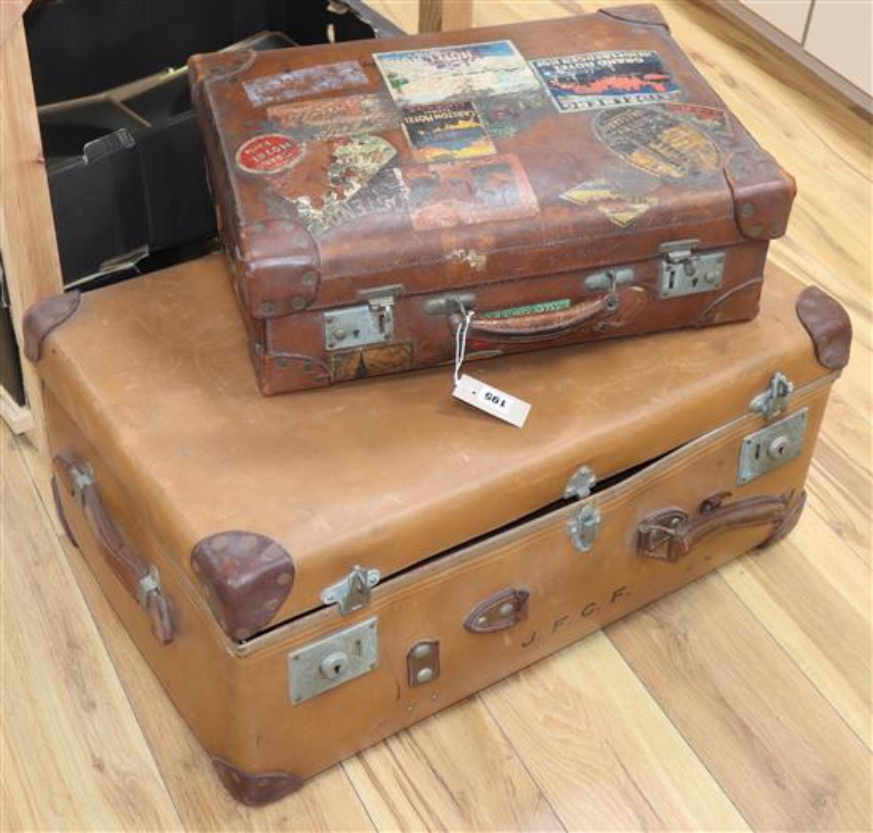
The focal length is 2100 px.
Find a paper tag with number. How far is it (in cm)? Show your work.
Pixel: (491, 400)
Endpoints: (456, 384), (526, 416)
Apparent size = sqrt((526 - 456)^2 + (416 - 384)^2) = 77 px
Real size ≈ 7.1 cm
Distance = focal length * real size / apparent size = 2100 * 7.1 / 77 = 193.6 cm
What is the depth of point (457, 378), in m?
1.979
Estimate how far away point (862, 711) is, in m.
2.087
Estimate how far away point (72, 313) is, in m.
2.042
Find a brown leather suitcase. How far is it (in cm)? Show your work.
Pixel: (402, 503)
Endpoints: (72, 535), (808, 459)
Apparent size = sqrt((808 - 72)^2 + (535 - 459)^2) = 740 px
Real size ≈ 69.0 cm
Distance = focal length * real size / apparent size = 2100 * 69.0 / 740 = 195.8 cm
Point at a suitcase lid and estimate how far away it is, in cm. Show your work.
Pixel: (376, 427)
Endpoints: (53, 440), (840, 364)
Apparent size = sqrt((840 - 53)^2 + (440 - 364)^2) = 791 px
Real size ≈ 73.2 cm
Distance = focal length * real size / apparent size = 2100 * 73.2 / 791 = 194.3 cm
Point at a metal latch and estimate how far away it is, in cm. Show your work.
Pixel: (334, 660)
Endpoints: (289, 686), (378, 633)
Apparent size = sqrt((378 - 289)^2 + (686 - 633)^2) = 104 px
Real size ≈ 9.3 cm
Distance = focal length * real size / apparent size = 2100 * 9.3 / 104 = 187.8 cm
